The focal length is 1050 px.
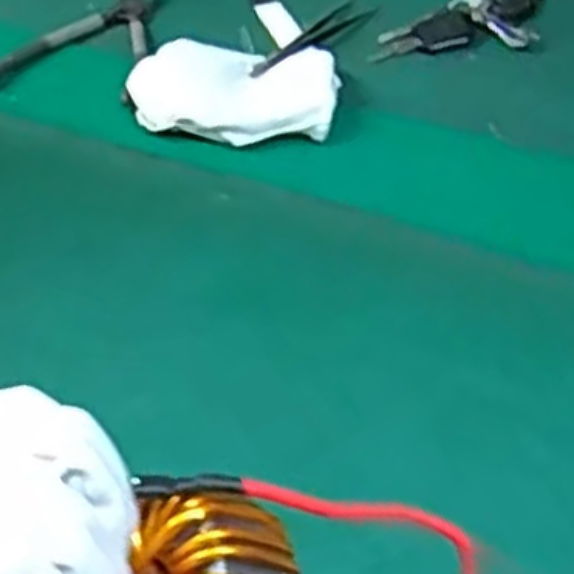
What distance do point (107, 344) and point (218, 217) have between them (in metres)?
0.106

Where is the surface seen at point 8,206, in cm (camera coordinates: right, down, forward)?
(-16.4, -4.7, 62.6)

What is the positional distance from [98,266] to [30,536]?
0.358 metres

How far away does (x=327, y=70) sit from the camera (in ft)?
2.210

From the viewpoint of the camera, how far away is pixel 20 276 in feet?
1.937

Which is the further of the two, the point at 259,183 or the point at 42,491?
the point at 259,183

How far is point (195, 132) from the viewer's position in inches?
25.53

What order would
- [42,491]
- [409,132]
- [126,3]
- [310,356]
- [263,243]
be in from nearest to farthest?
[42,491], [310,356], [263,243], [409,132], [126,3]

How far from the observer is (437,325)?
0.529m

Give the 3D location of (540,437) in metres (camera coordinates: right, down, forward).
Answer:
(0.115, 0.068, 0.474)

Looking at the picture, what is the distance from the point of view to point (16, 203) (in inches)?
24.69

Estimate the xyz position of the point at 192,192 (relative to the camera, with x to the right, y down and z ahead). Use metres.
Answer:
(-0.055, -0.055, 0.625)

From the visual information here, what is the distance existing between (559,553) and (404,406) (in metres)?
0.102

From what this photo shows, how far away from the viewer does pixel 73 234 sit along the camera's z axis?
605mm

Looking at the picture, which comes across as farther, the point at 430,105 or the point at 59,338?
the point at 430,105

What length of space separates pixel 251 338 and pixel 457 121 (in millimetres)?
215

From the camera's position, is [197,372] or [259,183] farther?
[259,183]

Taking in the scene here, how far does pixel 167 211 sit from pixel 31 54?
196 mm

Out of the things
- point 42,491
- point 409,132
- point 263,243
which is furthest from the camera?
point 409,132

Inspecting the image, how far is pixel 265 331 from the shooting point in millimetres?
540

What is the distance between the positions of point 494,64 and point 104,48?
26.2 cm

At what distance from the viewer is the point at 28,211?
0.621m

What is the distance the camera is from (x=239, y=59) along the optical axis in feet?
2.227
